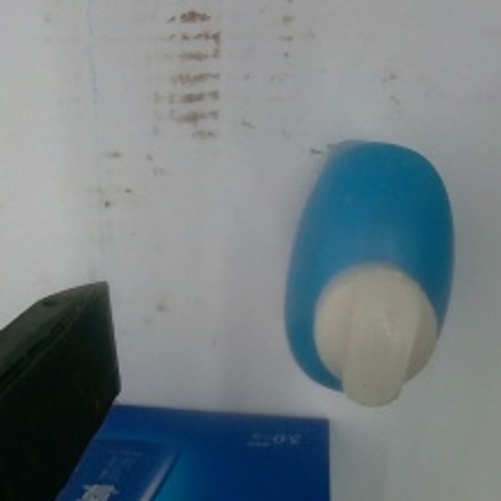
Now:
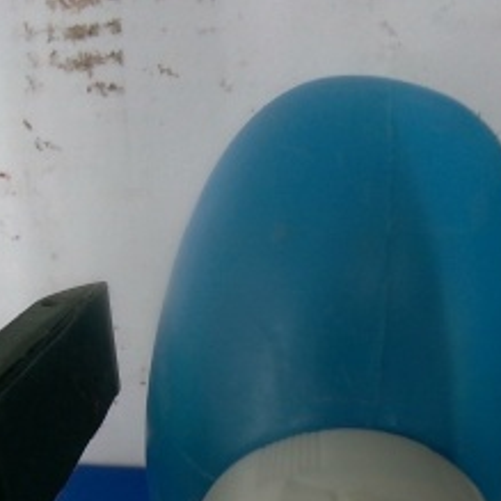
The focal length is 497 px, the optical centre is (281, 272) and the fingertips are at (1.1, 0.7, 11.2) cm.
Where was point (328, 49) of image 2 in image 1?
[355, 112]
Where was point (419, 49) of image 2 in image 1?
[415, 114]
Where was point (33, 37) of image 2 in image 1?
[159, 101]
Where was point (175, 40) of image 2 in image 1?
[253, 104]
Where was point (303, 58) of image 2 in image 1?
[339, 118]
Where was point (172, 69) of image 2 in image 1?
[251, 123]
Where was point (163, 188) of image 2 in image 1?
[239, 202]
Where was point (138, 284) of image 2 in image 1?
[216, 270]
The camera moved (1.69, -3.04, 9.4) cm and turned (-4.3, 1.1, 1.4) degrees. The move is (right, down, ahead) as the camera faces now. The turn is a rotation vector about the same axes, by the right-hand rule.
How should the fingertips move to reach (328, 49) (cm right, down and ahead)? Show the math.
In image 1: (355, 112)
Lens distortion: small
Without the rotation = (355, 112) rotated by (4.3, -1.1, -1.4) degrees = (343, 69)
Shift in y = 69 - 49 = 20 px
Pixels from centre = 69 - 272 = -203 px
Depth = (focal length * move down - pixels from centre * move ahead) / shift = (497 * (-3.04) - (-203) * 9.4) / 20 = (-1510.88 - (-1908.2)) / 20 = 397.32 / 20 = 19.9 cm
Right of the camera = (x - centre x) * depth / focal length = (328 - 281) * 19.9 / 497 = 1.9 cm
Down from the camera = (y - centre y) * depth / focal length = (49 - 272) * 19.9 / 497 = -8.9 cm
From the fingertips = (right, down, depth) - fingertips = (1.9, -8.9, 19.9) - (1.1, 0.7, 11.2) = (0.8, -9.6, 8.7) cm
Between the fingers? no
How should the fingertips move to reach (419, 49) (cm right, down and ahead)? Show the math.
In image 1: (415, 114)
Lens distortion: small, but the parallax is too slight for a reliable depth
Depth: about 19.6 cm
Right of the camera = (x - centre x) * depth / focal length = (419 - 281) * 19.6 / 497 = 5.4 cm
Down from the camera = (y - centre y) * depth / focal length = (49 - 272) * 19.6 / 497 = -8.8 cm
From the fingertips = (right, down, depth) - fingertips = (5.4, -8.8, 19.6) - (1.1, 0.7, 11.2) = (4.3, -9.5, 8.4) cm
Between the fingers? no
